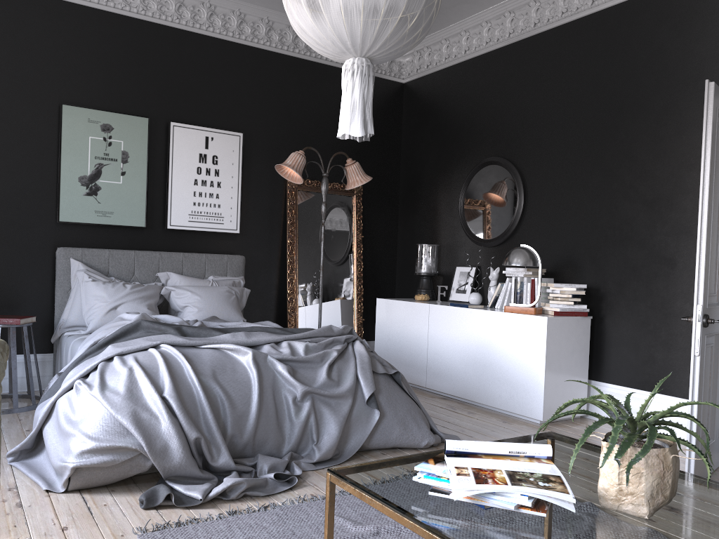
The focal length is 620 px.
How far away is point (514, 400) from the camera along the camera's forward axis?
17.2 ft

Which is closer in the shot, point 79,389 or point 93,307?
point 79,389

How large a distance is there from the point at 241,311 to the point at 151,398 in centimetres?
255

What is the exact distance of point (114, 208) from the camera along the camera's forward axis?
5876 millimetres

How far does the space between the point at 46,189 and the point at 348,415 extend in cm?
359

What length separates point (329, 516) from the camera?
6.59 ft

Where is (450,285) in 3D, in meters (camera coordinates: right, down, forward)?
(1.01, 0.05, 6.93)

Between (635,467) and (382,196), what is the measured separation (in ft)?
20.1

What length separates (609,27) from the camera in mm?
5303

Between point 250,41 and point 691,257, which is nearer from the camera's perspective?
point 691,257

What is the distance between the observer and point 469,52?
22.0 feet

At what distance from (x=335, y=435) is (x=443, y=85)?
184 inches

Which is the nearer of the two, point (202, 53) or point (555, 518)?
point (555, 518)

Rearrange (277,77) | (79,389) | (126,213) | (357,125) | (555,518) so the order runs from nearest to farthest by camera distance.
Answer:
1. (555,518)
2. (357,125)
3. (79,389)
4. (126,213)
5. (277,77)

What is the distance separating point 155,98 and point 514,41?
141 inches

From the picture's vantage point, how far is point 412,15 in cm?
285

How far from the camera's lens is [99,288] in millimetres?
5320

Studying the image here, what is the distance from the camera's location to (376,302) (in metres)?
7.63

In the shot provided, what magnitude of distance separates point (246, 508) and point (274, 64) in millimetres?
5086

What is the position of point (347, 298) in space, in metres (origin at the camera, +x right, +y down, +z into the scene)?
(-0.13, 0.19, 7.23)

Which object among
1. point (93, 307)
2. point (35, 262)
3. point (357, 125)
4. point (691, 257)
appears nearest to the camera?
point (357, 125)

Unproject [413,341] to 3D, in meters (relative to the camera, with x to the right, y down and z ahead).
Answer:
(0.56, 0.61, 6.40)

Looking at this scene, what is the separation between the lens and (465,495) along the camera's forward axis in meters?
1.65
